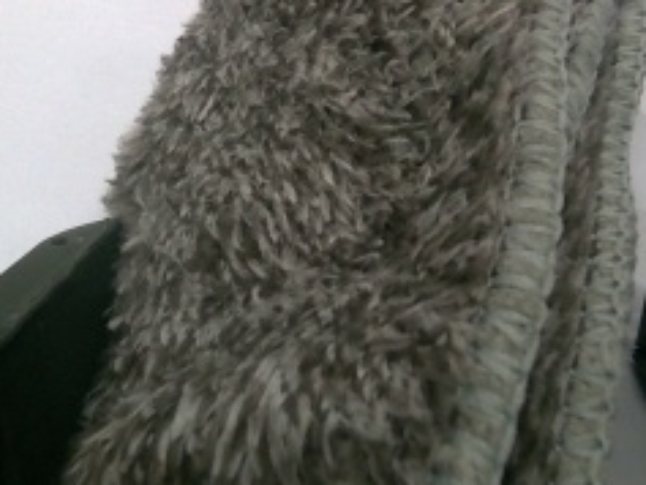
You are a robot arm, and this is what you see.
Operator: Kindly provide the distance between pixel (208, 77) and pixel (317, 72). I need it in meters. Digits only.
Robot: 0.020
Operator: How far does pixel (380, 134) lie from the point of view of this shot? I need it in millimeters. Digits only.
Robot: 74
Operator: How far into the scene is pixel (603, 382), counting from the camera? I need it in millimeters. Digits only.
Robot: 62
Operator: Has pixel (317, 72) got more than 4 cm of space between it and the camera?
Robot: yes
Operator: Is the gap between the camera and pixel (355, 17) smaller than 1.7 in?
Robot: no
